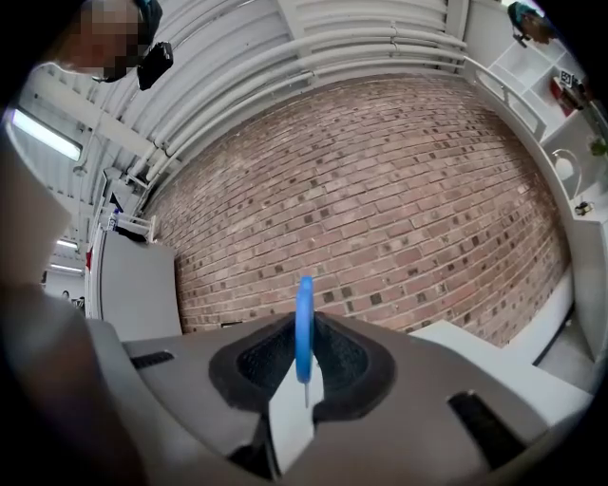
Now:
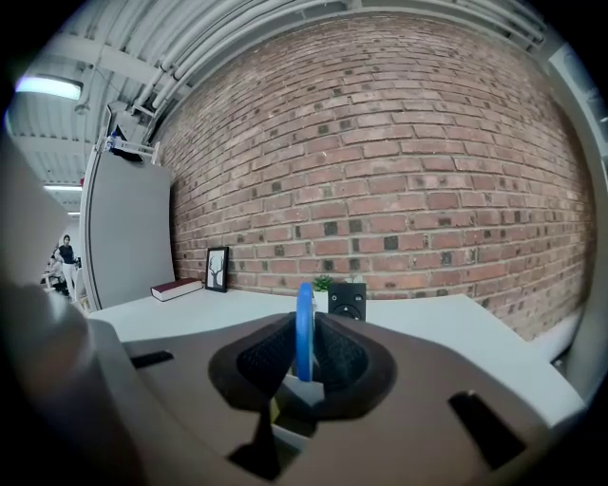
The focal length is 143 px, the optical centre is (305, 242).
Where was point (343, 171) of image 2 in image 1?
[329, 252]
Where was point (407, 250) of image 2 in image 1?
[389, 300]
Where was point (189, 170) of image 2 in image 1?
[191, 249]
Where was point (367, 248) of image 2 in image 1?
[359, 306]
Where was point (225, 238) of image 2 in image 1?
[237, 314]
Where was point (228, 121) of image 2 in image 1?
[225, 208]
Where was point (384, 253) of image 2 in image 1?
[372, 308]
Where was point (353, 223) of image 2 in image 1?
[345, 290]
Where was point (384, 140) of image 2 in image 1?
[355, 222]
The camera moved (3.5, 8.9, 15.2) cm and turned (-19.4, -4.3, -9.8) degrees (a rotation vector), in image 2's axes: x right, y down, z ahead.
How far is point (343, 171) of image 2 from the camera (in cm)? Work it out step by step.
Same point in image 1: (329, 252)
Lens distortion: too large to triangulate
Depth by eye: about 42.1 cm
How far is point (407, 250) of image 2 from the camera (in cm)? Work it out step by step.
Same point in image 1: (389, 300)
Lens distortion: too large to triangulate
Depth by eye: about 37.4 cm
